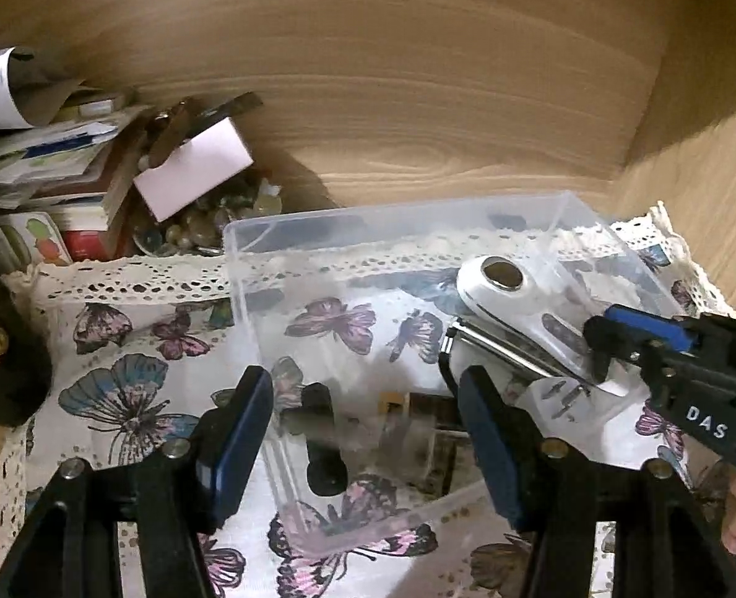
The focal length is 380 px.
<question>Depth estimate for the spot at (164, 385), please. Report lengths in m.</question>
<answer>0.187 m</answer>
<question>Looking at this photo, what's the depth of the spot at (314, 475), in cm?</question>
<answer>16.4 cm</answer>
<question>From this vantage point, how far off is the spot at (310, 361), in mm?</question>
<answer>220 mm</answer>
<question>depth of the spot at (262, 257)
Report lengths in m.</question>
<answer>0.227 m</answer>
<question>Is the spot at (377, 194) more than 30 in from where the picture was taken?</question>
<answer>No</answer>
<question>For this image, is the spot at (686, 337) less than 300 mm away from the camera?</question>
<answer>Yes</answer>
